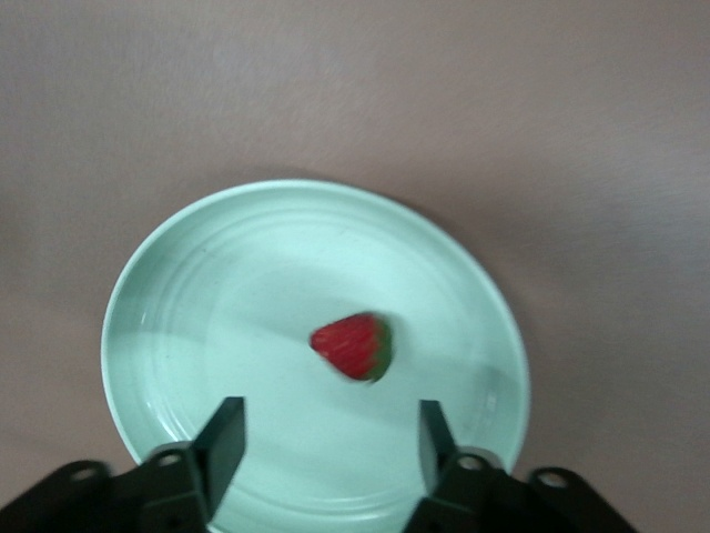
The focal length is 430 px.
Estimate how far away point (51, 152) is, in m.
0.206
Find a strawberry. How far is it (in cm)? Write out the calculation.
Location: (356, 343)
Endpoints: (311, 346), (391, 346)
Span in pixels = 391 - 311 = 80 px
Actual span ≈ 3.7 cm
Depth = focal length * actual span / span in pixels = 430 * 3.7 / 80 = 19.9 cm
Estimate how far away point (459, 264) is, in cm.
17.7
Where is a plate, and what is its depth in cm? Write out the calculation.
Location: (223, 294)
Endpoints: (102, 356), (524, 356)
Span in pixels = 524 - 102 = 422 px
Actual span ≈ 19.3 cm
Depth = focal length * actual span / span in pixels = 430 * 19.3 / 422 = 19.7 cm
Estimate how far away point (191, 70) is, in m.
0.187
